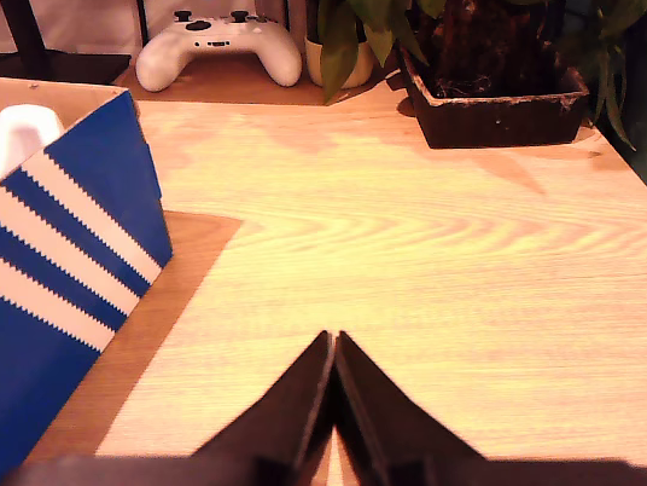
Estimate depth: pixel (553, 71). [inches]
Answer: 18.1 in.
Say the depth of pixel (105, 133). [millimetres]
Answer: 257 mm.
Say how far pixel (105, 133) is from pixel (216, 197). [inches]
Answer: 5.4 in.
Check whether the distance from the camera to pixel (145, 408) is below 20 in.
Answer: Yep.
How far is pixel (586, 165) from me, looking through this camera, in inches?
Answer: 16.3 in.
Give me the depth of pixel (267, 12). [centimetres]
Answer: 55.6 cm.
